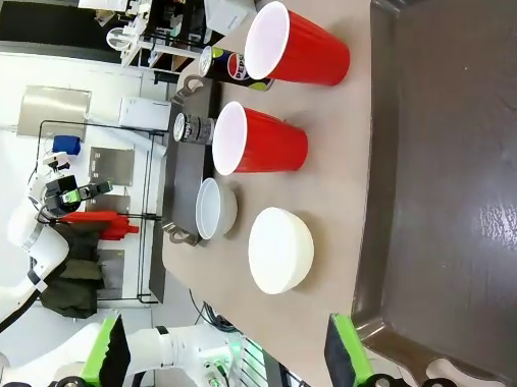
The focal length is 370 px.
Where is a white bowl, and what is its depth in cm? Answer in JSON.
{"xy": [280, 244], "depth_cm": 45.3}
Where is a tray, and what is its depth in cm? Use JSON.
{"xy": [448, 288], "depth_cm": 28.2}
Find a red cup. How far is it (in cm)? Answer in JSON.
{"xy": [288, 47], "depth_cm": 35.8}
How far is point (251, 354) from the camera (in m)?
0.864
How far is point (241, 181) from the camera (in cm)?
65.8
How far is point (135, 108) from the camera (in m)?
4.135
